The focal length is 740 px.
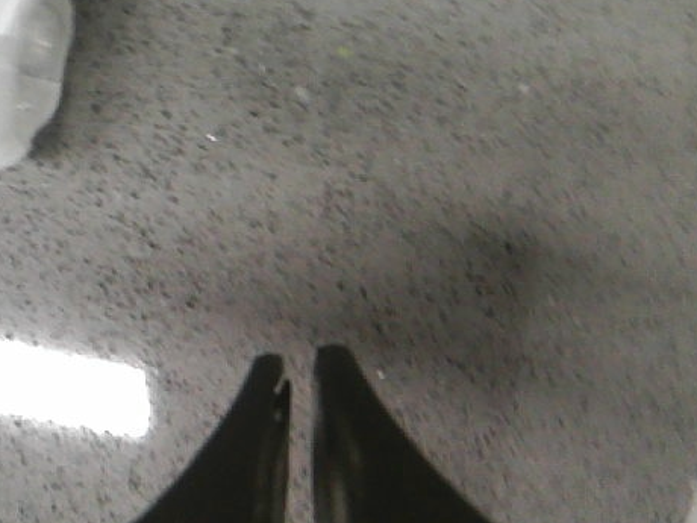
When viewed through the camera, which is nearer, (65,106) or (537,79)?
(65,106)

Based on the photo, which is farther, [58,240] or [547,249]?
[547,249]

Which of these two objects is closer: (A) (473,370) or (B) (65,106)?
(B) (65,106)

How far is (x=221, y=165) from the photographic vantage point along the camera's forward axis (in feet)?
0.89

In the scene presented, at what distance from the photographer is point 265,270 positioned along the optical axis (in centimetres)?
27.6

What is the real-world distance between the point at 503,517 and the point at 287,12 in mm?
208

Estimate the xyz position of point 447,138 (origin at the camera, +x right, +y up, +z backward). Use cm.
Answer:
(3.9, 4.8, -28.9)

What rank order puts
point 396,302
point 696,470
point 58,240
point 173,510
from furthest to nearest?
1. point 696,470
2. point 396,302
3. point 58,240
4. point 173,510

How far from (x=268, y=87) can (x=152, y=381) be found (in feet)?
0.38

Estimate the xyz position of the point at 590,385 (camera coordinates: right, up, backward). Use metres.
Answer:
(0.094, -0.048, -0.300)

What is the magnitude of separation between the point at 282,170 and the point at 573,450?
155 mm

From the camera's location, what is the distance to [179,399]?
0.888ft

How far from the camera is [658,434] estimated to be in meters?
0.30

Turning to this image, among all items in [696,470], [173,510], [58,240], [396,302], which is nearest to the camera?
[173,510]

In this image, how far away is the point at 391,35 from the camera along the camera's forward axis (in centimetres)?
28.4

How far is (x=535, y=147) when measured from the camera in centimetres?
29.5

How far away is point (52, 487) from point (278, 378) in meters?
0.19

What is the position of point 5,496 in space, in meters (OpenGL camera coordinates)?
(-0.119, -0.081, -0.260)

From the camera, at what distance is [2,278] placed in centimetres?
25.9

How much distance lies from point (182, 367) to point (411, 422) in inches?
3.46

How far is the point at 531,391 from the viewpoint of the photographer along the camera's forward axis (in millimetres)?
295

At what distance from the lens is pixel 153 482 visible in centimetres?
26.9

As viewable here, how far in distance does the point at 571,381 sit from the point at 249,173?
0.487 feet
